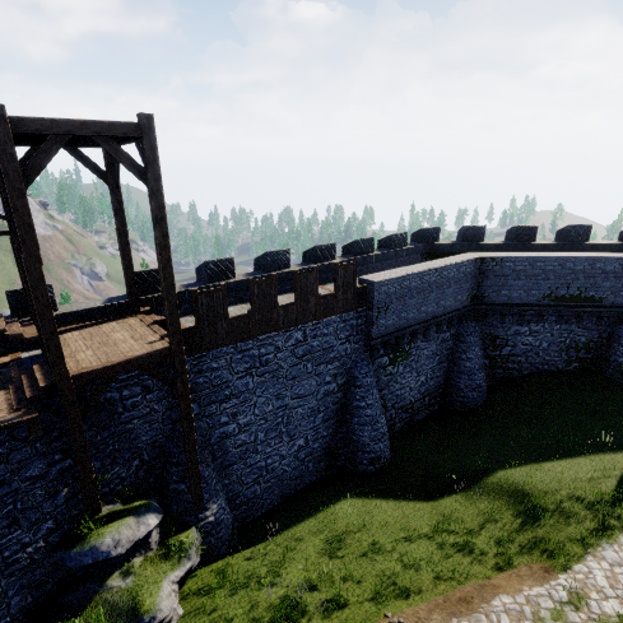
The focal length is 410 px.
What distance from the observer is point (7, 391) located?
10.6 m

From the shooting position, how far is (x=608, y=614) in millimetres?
10505

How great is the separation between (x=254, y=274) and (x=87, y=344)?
826 cm

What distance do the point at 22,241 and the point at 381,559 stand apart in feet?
45.6

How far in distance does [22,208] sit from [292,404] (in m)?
11.4

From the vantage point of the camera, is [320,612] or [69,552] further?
[320,612]

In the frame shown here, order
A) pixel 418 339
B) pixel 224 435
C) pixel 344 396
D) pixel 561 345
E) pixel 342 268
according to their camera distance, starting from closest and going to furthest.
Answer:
pixel 224 435 < pixel 342 268 < pixel 344 396 < pixel 418 339 < pixel 561 345

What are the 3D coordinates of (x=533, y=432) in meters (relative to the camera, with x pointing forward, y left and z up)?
(19.60, -10.55, -5.83)

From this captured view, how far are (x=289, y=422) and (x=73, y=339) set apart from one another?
8.73 meters

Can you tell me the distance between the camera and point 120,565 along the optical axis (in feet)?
37.1

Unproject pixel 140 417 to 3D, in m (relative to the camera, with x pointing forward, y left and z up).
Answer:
(12.64, 5.43, -3.39)

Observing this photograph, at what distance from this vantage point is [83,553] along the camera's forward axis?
10.4 meters

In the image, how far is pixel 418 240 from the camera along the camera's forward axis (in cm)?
2608

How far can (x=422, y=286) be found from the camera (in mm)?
19457

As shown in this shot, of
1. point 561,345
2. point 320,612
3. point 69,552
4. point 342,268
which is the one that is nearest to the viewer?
point 69,552

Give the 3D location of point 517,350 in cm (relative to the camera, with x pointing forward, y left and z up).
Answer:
(2395, -1191, -236)

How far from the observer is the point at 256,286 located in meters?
14.2

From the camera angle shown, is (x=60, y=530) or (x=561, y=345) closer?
(x=60, y=530)

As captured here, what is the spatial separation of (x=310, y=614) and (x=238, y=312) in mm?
10595

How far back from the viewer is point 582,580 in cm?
1150

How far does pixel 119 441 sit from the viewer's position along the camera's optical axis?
12178mm

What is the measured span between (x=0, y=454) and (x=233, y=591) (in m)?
7.73
